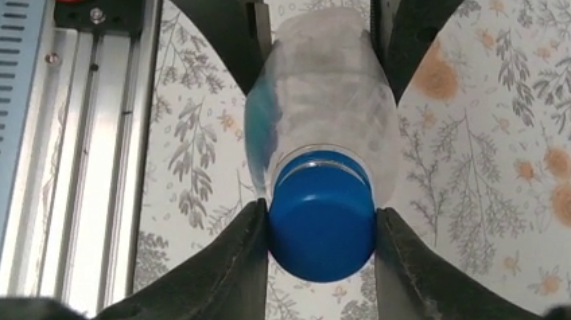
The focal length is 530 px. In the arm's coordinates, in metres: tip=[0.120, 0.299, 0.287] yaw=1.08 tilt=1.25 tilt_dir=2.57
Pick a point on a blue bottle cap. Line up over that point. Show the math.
Blue bottle cap: pixel (321, 215)
Where the gripper would land: (323, 217)
Gap right in the image ≈ -0.003 m
Gap up in the image ≈ -0.003 m
Image right, in the arm's axes = (cos(yaw), sin(yaw)) = (cos(1.08), sin(1.08)) = (0.471, 0.882)
Image up, in the arm's axes = (-sin(yaw), cos(yaw)) = (-0.882, 0.471)
Move = gap right × image right + gap up × image up = -0.003 × (0.471, 0.882) + (-0.003) × (-0.882, 0.471) = (0.001, -0.004) m
Target = tip + move = (0.120, 0.299) + (0.001, -0.004) = (0.121, 0.295) m
Distance to move = √(0.001² + (-0.004)²) = 0.004 m
Lined up to begin with (within 0.02 m)? 0.004 < 0.02, so yes
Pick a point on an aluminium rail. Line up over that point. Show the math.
Aluminium rail: pixel (58, 152)
Where the gripper would land: (323, 217)
Gap right in the image ≈ -0.153 m
Gap up in the image ≈ 0.111 m
Image right, in the arm's axes = (cos(yaw), sin(yaw)) = (cos(1.08), sin(1.08)) = (0.471, 0.882)
Image up, in the arm's axes = (-sin(yaw), cos(yaw)) = (-0.882, 0.471)
Move = gap right × image right + gap up × image up = -0.153 × (0.471, 0.882) + 0.111 × (-0.882, 0.471) = (-0.170, -0.083) m
Target = tip + move = (0.120, 0.299) + (-0.170, -0.083) = (-0.050, 0.216) m
Distance to move = √((-0.170)² + (-0.083)²) = 0.189 m
Lined up to begin with (within 0.02 m)? 0.189 ≥ 0.02, so no
